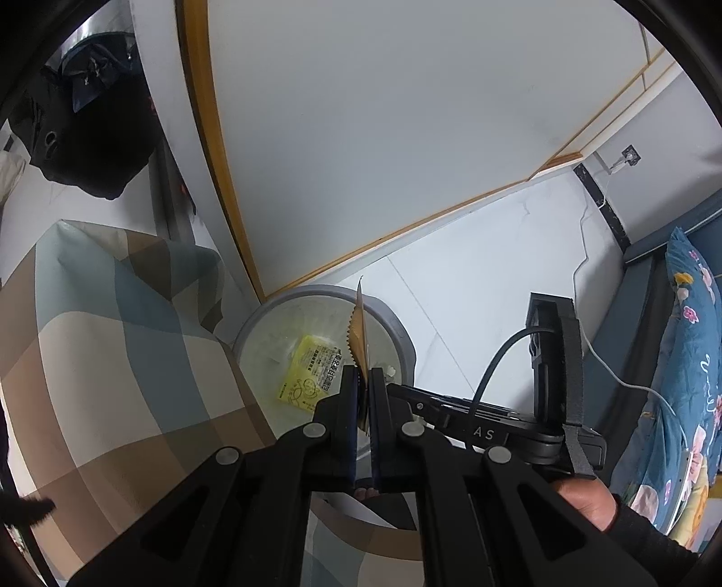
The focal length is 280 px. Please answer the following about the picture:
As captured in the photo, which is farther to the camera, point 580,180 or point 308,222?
point 580,180

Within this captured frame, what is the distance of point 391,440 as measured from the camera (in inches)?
2.97

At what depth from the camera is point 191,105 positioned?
8.7 centimetres

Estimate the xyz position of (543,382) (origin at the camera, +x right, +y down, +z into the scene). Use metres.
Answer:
(0.116, 0.047, 0.143)

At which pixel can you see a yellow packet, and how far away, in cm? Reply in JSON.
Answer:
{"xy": [312, 375], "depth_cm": 44.6}

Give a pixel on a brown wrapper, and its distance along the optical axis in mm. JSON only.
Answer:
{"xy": [359, 334], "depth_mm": 113}

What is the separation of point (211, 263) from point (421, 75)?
1.024ft

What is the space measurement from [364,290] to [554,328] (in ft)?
1.414

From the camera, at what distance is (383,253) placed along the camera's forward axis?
1.865 feet

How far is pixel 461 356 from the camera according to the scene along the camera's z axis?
0.570 metres

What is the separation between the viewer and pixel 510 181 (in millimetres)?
580

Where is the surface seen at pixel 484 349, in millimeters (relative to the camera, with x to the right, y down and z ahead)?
(284, 96, 586)

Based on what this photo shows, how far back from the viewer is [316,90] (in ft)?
0.409

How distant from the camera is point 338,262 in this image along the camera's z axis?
433 millimetres

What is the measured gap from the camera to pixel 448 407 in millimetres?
157

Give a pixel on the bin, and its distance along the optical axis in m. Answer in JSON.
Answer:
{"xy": [397, 325], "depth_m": 0.327}

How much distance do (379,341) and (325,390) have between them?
0.166 m

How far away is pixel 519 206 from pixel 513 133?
521 mm

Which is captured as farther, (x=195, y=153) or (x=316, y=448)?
(x=195, y=153)

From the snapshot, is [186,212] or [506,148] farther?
[186,212]
